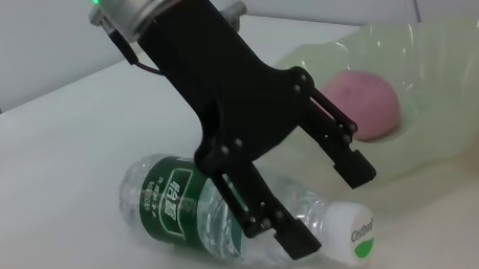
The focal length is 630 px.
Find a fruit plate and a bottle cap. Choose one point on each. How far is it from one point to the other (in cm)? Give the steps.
Fruit plate: pixel (443, 66), depth: about 53.8 cm
Bottle cap: pixel (348, 228), depth: about 33.6 cm
Difference in the image plane: about 15.3 cm
Depth difference = 53.8 - 33.6 = 20.2 cm
Distance = sqrt(difference in the image plane^2 + depth difference^2) = sqrt(15.3^2 + 20.2^2) = 25.3 cm
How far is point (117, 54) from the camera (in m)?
1.00
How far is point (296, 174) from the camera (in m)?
0.49
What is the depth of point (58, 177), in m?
0.63
